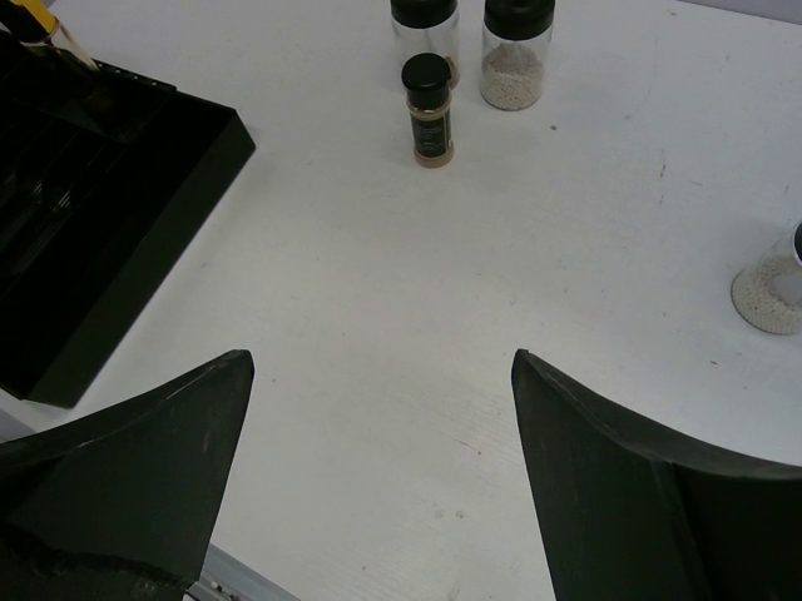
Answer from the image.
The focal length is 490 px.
The estimated width of the wide round black cap located at <427, 71> is 1.5 in.
The distance from the camera to the wide round black cap located at <427, 71> is 15.9 in.
